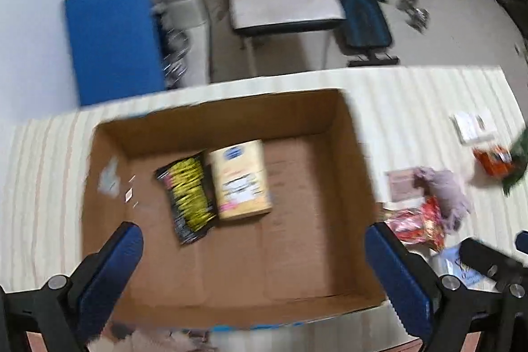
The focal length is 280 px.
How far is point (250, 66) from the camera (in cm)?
121.2
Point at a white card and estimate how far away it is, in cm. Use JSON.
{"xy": [472, 125], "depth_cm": 40.7}
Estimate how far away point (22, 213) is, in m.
0.41
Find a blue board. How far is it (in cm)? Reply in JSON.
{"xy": [113, 40], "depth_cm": 74.0}
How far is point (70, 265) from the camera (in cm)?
36.9
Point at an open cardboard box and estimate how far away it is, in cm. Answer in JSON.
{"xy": [360, 170], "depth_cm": 30.3}
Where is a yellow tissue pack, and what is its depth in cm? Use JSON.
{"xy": [244, 182], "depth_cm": 35.5}
